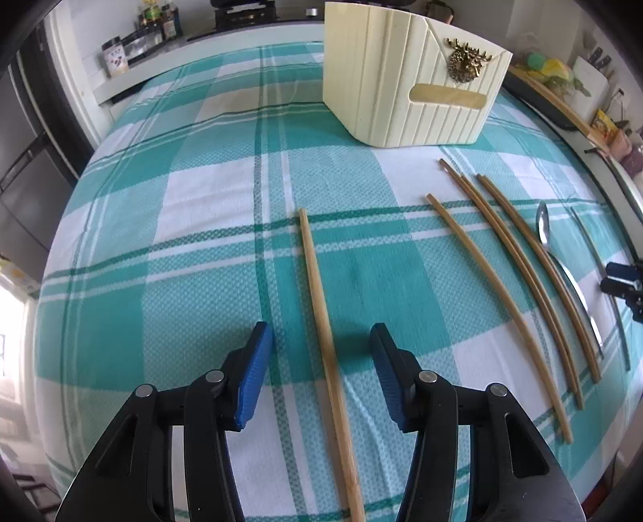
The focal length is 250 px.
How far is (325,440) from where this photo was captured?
0.324 ft

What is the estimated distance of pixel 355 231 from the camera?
0.15 metres

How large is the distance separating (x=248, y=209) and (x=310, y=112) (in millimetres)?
143

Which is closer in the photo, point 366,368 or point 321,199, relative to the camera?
point 366,368

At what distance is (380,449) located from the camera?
96 mm

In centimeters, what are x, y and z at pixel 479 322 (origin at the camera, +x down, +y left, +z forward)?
(3.5, -9.8, 12.7)

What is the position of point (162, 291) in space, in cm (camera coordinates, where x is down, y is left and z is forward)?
(1.6, 9.7, 13.1)

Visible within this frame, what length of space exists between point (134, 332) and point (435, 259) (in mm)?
197

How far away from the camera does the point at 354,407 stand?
4.22 inches

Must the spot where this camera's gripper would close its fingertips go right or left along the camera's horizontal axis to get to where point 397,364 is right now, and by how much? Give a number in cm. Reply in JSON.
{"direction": "right", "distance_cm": 2.9}

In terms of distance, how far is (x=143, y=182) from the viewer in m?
0.18

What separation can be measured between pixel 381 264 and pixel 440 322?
4.9cm

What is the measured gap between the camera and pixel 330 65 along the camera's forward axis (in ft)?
0.61

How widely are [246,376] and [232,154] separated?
0.18 meters

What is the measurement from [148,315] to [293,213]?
115 mm

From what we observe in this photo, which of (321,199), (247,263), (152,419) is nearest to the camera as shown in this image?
(152,419)

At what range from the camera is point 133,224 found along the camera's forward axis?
0.513 feet

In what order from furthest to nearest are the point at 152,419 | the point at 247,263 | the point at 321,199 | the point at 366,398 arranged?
the point at 321,199 → the point at 247,263 → the point at 366,398 → the point at 152,419

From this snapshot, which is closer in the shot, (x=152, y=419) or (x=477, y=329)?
(x=152, y=419)

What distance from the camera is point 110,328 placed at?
118 mm

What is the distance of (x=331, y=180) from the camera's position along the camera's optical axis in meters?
0.17

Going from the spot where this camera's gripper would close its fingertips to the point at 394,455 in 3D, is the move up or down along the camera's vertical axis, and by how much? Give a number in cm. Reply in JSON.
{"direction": "down", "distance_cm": 6.1}

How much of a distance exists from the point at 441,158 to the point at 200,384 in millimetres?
235

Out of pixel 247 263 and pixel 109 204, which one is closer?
pixel 247 263

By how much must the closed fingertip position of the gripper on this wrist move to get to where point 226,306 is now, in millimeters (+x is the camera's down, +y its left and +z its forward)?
(-12, 52, 0)

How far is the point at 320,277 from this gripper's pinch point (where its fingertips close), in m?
0.03

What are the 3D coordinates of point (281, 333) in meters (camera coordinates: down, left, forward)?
(0.035, 0.019, 0.124)
